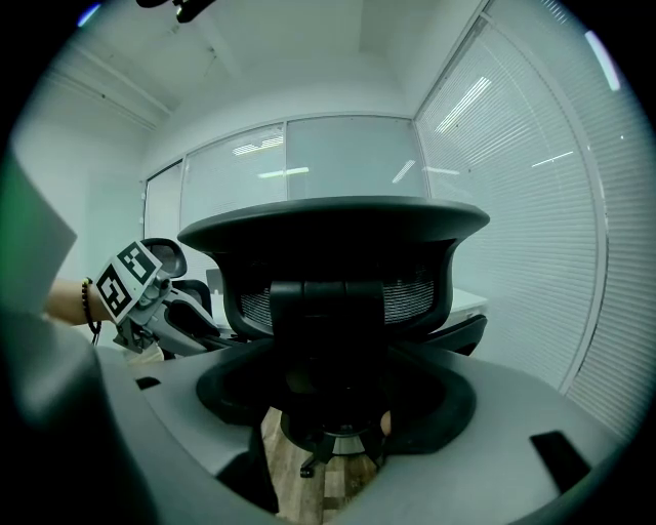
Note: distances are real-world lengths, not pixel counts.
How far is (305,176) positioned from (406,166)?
918 millimetres

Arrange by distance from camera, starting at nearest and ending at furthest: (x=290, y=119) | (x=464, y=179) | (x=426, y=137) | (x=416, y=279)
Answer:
(x=416, y=279) < (x=464, y=179) < (x=426, y=137) < (x=290, y=119)

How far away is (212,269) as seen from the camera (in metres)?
1.275

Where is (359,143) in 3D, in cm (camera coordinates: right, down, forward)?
(27.2, -108.5, 120.0)

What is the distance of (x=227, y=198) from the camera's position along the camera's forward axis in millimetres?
1254

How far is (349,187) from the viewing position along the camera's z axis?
1.226m

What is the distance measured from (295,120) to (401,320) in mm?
1841

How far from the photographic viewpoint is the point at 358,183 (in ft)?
4.012

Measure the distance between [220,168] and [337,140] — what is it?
1.189m

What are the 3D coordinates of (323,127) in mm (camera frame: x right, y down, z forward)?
(-58, -1269, 1196)

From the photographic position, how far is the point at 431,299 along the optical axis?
0.101 m

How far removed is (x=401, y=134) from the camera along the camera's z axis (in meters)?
1.184

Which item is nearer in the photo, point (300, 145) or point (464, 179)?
point (464, 179)

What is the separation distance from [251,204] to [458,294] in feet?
5.782

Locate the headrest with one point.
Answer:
(332, 231)

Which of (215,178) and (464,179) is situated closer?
(464,179)

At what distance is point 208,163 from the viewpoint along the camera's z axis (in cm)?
124.4

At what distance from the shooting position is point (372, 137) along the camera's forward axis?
3.918 ft
